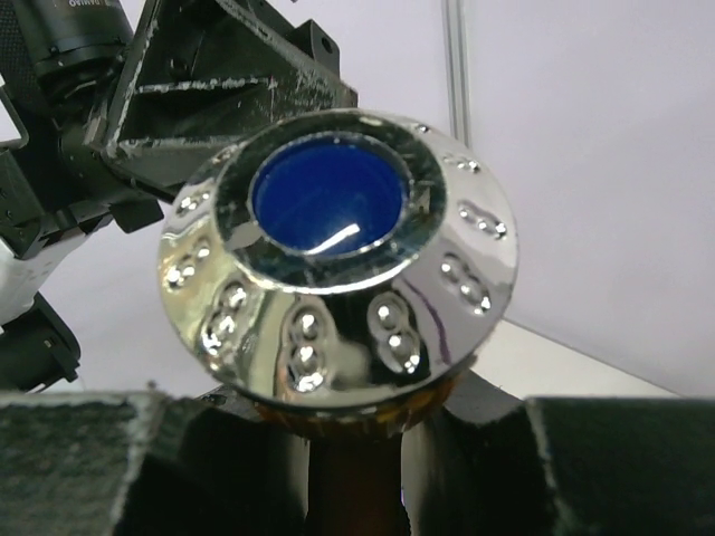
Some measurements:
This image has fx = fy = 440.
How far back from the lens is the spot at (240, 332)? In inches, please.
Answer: 2.4
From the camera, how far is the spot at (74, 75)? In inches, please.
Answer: 6.5
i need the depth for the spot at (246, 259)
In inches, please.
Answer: 2.5
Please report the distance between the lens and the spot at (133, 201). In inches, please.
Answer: 7.1
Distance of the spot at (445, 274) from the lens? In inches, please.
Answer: 2.5
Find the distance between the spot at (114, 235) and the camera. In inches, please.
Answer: 28.5
